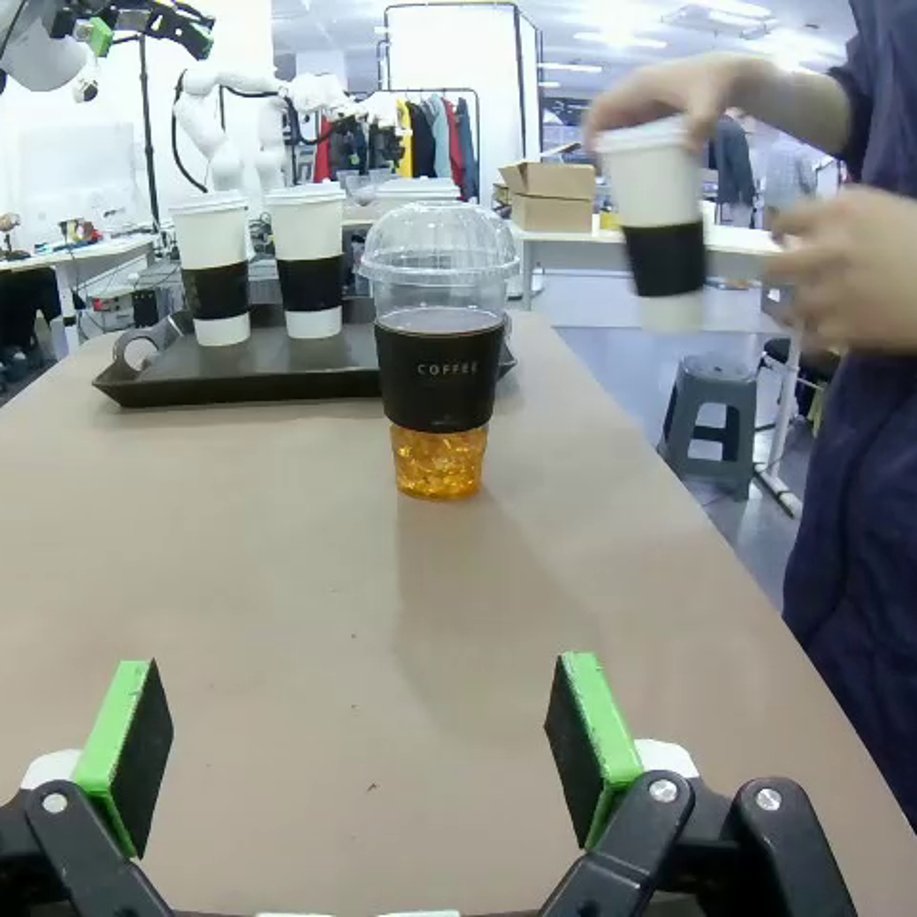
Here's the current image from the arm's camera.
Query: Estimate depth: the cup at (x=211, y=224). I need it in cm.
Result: Close to 68.7 centimetres.
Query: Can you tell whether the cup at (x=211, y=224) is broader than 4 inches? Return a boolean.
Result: false
